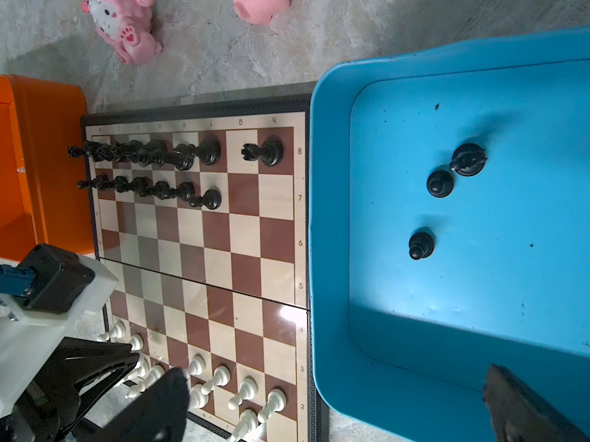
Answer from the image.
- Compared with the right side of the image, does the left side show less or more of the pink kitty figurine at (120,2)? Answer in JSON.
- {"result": "more"}
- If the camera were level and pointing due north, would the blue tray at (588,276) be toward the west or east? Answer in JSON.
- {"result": "east"}
